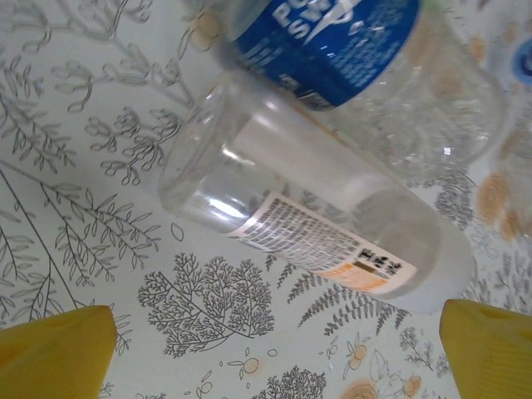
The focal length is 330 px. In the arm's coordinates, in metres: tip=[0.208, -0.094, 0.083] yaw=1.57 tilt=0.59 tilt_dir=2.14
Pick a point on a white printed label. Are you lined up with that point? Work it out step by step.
White printed label: at (283, 228)
Spot straight below the gripper: (200, 253)
Error right in the picture ≈ 0.015 m
Error up in the picture ≈ 0.021 m
Picture right, in the arm's axes = (cos(yaw), sin(yaw)) = (cos(1.57), sin(1.57)) = (0.001, 1.000)
Picture up, in the arm's axes = (-sin(yaw), cos(yaw)) = (-1.000, 0.001)
Move = error right × picture right + error up × picture up = 0.015 × (0.001, 1.000) + 0.021 × (-1.000, 0.001) = (-0.021, 0.015) m
Goal = tip + move = (0.208, -0.094) + (-0.021, 0.015) = (0.187, -0.079) m
Distance to move = √((-0.021)² + 0.015²) = 0.026 m
Lined up (within 0.02 m)? 0.026 ≥ 0.02, so no
